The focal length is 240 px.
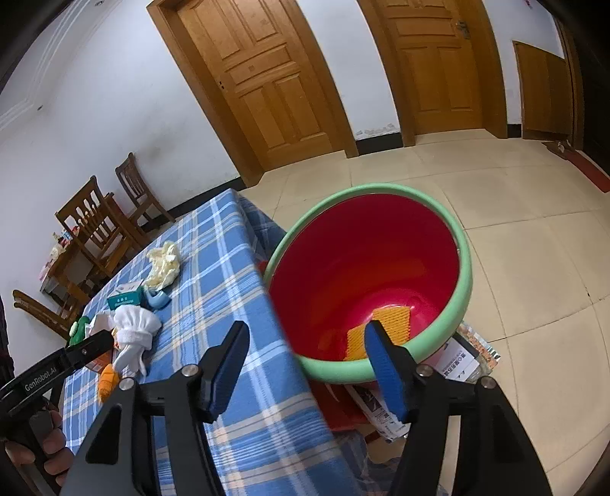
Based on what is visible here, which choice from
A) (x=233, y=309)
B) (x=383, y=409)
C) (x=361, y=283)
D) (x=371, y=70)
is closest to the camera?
(x=233, y=309)

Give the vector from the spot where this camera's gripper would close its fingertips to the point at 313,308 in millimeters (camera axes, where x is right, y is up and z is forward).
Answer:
(12, -36, 263)

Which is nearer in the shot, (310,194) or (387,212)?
(387,212)

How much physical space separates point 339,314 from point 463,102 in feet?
6.76

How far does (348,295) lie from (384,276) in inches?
3.04

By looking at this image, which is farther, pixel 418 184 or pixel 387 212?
pixel 418 184

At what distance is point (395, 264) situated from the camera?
38.1cm

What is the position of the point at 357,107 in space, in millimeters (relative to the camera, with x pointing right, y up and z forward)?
(358, 1094, 1330)

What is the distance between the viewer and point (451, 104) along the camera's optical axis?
1.29 meters

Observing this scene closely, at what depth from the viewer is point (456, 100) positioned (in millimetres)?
1249

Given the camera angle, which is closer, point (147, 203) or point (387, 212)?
point (387, 212)

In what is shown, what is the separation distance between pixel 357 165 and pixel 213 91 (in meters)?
1.30

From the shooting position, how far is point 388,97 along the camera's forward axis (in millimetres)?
1233

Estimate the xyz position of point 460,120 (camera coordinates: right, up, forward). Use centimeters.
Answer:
(131.0, 122.3, 136.9)

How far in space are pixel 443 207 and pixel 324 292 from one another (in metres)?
0.25

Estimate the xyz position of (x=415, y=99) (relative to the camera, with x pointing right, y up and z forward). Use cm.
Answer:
(86.2, 129.1, 133.9)

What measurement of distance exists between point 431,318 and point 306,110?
1.79 metres

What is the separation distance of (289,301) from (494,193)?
1226 millimetres

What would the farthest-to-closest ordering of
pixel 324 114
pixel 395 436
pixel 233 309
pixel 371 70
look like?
pixel 324 114 → pixel 371 70 → pixel 395 436 → pixel 233 309

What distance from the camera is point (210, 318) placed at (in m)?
0.22

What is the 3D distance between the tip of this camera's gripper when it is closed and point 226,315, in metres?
0.12

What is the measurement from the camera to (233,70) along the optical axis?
131.4 cm

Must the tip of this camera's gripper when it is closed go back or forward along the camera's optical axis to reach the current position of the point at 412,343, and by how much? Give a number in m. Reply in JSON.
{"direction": "forward", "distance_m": 0.022}

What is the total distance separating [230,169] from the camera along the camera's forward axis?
6.057 feet

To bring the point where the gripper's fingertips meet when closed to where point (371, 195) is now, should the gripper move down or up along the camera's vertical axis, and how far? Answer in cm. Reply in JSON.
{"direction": "up", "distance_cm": 13.0}

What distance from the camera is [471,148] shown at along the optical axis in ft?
3.98

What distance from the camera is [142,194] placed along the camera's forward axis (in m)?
1.96
